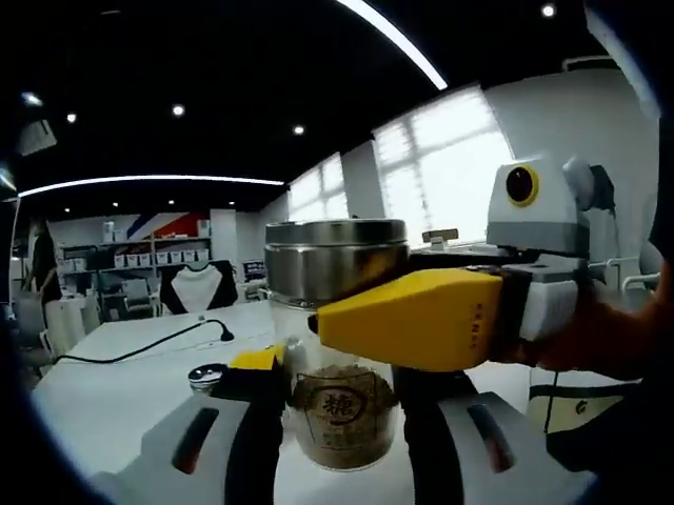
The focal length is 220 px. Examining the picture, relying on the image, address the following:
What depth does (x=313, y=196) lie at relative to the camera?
3.90 metres

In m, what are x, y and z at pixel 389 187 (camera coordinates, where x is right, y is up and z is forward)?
(0.580, 0.815, 2.739)

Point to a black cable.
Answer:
(158, 342)

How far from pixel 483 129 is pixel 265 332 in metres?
2.58

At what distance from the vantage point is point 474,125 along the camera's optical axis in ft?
5.99

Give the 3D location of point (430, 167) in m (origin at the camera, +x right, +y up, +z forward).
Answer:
(0.993, 0.960, 2.295)

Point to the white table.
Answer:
[126,405]

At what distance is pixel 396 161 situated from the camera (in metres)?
2.61

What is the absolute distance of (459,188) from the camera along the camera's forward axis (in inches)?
81.55

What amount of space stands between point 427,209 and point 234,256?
14.094ft

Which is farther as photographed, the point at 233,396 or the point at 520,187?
the point at 520,187

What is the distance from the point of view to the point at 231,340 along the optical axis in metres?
0.48

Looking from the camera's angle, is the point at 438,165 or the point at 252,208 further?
the point at 252,208

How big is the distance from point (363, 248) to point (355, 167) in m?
3.26

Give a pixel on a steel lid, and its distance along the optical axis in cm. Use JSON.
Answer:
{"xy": [335, 258], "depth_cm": 6.4}

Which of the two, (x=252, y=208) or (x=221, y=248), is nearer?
(x=221, y=248)

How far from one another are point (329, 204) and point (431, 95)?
2.32 meters

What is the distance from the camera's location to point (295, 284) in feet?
0.22

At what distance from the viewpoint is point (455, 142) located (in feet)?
6.64

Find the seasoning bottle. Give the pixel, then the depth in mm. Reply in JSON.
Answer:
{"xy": [342, 416], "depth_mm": 70}

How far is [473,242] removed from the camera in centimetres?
201.3
